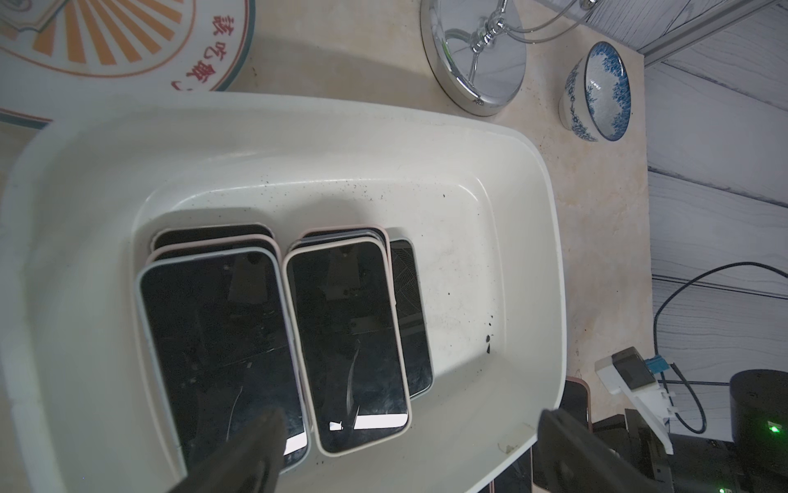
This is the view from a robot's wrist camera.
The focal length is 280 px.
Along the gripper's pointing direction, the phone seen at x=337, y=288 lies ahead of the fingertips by 4.2 inches.
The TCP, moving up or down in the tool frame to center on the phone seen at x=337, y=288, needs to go 0.8 inches down.
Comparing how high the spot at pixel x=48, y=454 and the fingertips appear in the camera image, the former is lower.
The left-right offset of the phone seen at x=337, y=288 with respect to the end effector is 1.9 inches left.
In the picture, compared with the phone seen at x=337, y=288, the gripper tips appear lower.
